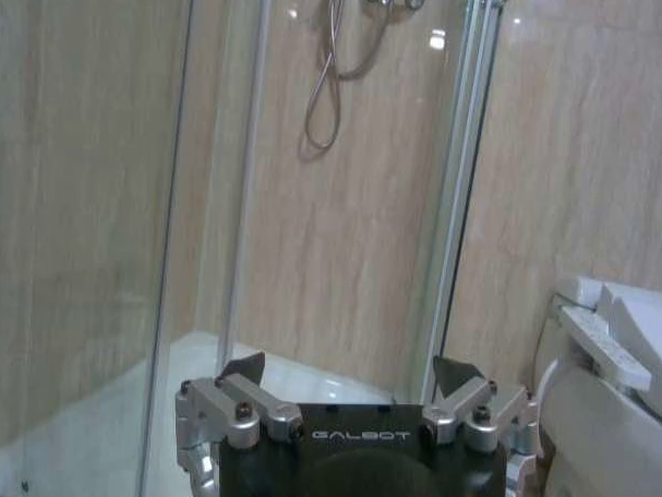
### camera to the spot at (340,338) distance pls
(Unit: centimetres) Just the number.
132.8

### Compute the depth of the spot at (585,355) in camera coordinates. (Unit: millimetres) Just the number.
973

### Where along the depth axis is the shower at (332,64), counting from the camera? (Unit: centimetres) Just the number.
128.2

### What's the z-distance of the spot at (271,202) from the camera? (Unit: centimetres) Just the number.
133.7

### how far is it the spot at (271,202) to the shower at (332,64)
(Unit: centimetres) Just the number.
43.4

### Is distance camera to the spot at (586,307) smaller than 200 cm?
Yep.

